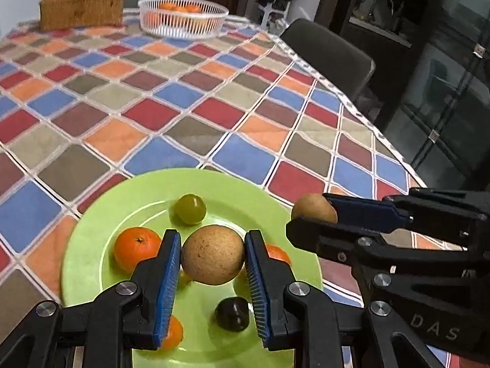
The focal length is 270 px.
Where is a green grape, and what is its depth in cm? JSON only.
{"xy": [190, 209], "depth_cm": 24.5}
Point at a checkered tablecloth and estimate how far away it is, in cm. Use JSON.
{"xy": [136, 115], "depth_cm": 37.6}
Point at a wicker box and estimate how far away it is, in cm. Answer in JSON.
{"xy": [81, 10], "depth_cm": 61.5}
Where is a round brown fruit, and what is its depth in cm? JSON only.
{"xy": [212, 254], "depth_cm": 10.6}
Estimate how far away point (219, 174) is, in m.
0.290
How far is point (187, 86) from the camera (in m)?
0.465
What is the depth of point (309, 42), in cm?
70.1
